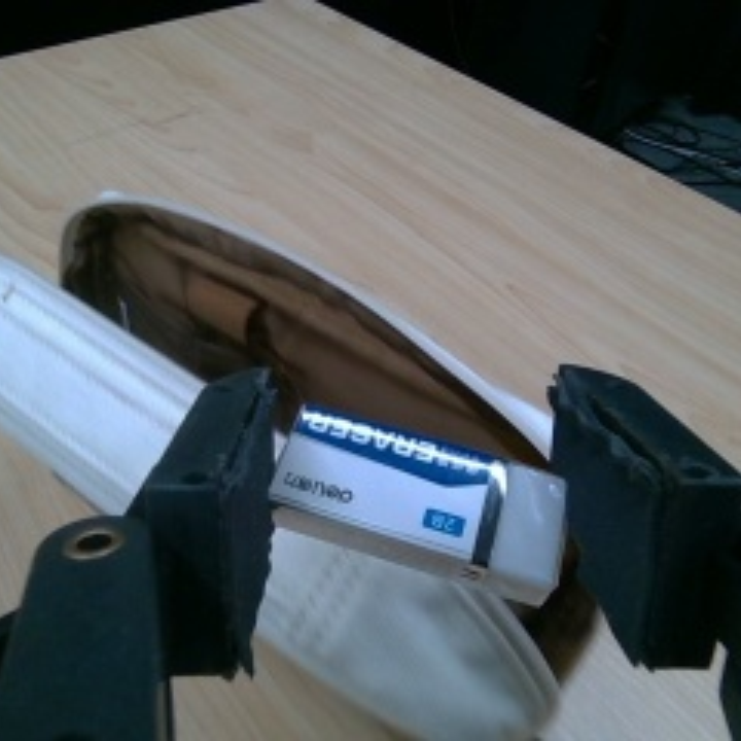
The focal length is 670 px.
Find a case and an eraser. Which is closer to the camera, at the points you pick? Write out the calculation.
Case: at (91, 384), depth ≈ 16.4 cm
Eraser: at (409, 498), depth ≈ 8.9 cm
Comparison: 8.9 < 16.4
Answer: eraser
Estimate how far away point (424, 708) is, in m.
0.131
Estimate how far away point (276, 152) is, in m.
0.448
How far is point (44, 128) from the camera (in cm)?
45.3
